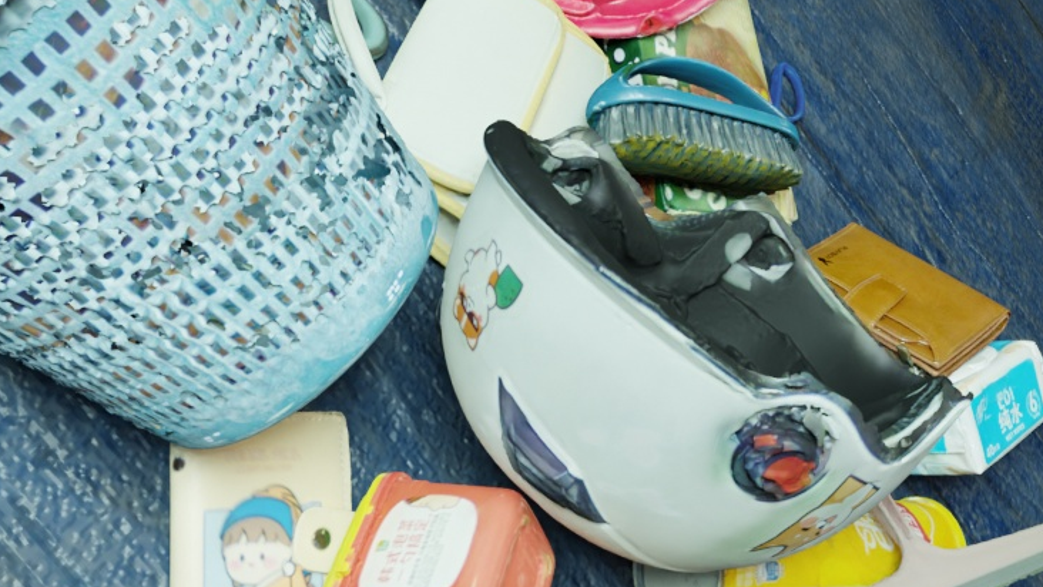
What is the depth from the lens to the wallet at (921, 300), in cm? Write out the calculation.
Edge pixels: (810, 247), (981, 348)
Real span parallel to the image plane ≈ 13.4 cm
Span in pixels = √((981 − 810)² + (348 − 247)²) = 199 px
Focal length ≈ 1310 px
Distance = focal length × real span ÷ span in pixels = 1310 × 13.4 ÷ 199 = 88.2 cm
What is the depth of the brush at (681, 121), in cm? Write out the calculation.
Edge pixels: (586, 108), (800, 157)
Real span parallel to the image plane ≈ 12.6 cm
Span in pixels = √((800 − 586)² + (157 − 108)²) = 220 px
Distance = focal length × real span ÷ span in pixels = 1310 × 12.6 ÷ 220 = 75.0 cm
